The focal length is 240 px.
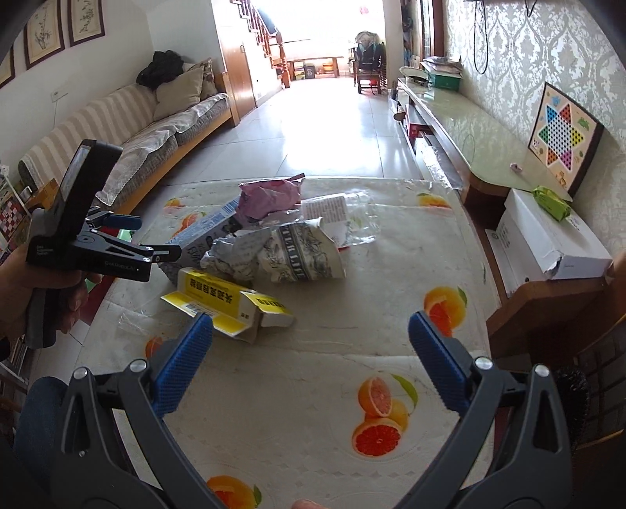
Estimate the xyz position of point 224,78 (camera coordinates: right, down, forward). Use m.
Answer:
(-0.812, -1.565, 1.752)

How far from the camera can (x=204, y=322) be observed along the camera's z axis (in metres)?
0.099

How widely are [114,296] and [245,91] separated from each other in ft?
8.694

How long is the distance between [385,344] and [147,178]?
145.0 cm

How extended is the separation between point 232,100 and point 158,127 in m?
0.926

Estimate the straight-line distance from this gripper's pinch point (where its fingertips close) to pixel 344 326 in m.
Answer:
0.114

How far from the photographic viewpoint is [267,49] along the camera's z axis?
2569 millimetres

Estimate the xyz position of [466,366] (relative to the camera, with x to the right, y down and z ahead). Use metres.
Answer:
(0.054, 0.042, 0.063)

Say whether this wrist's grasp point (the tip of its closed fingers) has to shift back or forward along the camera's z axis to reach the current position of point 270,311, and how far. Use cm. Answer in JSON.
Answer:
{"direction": "forward", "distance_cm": 7.5}

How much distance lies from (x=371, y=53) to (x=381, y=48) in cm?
14.6

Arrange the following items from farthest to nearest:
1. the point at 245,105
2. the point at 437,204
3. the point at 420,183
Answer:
the point at 245,105 > the point at 420,183 > the point at 437,204

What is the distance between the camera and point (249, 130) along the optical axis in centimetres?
194.8

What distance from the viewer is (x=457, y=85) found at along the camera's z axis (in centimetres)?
112.3

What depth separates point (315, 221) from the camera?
0.819 feet

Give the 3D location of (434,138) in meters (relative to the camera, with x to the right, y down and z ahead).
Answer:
(0.551, -0.483, 0.904)

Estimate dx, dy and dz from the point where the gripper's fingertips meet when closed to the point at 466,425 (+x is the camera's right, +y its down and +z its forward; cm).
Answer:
(3.9, 1.0, -9.0)

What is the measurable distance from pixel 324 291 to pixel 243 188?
151 millimetres

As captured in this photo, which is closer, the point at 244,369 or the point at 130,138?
the point at 244,369

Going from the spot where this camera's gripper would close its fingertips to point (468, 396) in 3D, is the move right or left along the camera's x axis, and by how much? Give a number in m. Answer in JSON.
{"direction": "right", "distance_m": 0.051}

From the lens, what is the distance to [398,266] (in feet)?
0.886

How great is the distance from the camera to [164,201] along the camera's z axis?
129.9 centimetres

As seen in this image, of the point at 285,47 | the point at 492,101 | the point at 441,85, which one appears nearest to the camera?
the point at 492,101

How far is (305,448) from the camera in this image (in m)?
0.151

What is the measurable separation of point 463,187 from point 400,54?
8.725 feet

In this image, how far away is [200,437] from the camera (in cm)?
15.6

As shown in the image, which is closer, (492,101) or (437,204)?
(437,204)

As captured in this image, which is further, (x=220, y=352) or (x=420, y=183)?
(x=420, y=183)
